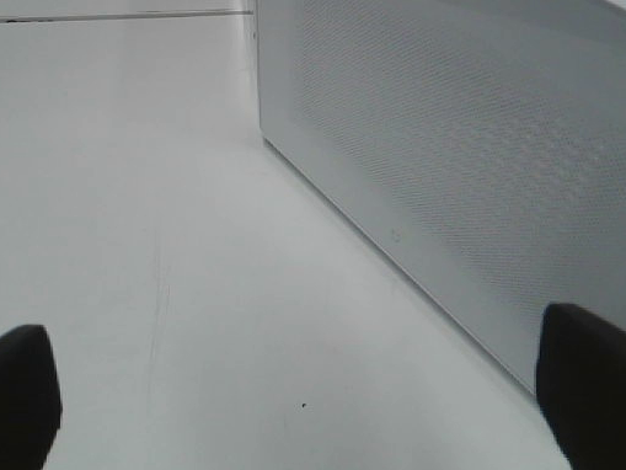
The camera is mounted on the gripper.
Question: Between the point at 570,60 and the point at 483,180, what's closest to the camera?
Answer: the point at 570,60

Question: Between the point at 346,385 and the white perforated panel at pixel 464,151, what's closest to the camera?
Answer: the white perforated panel at pixel 464,151

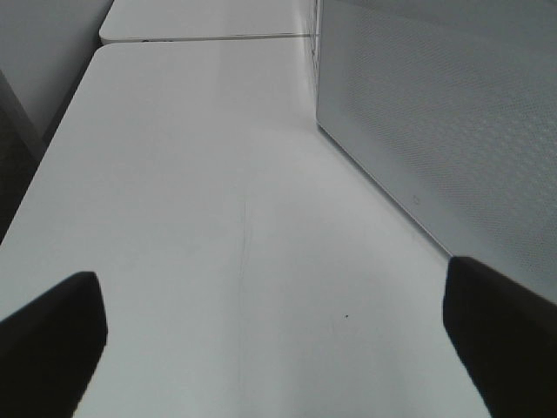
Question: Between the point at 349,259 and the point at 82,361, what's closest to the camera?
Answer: the point at 82,361

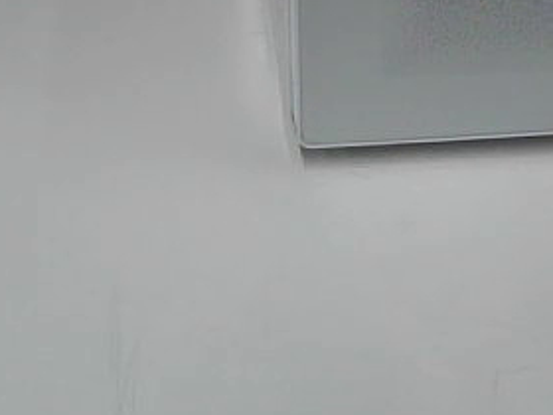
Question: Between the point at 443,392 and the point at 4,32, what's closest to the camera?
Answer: the point at 443,392

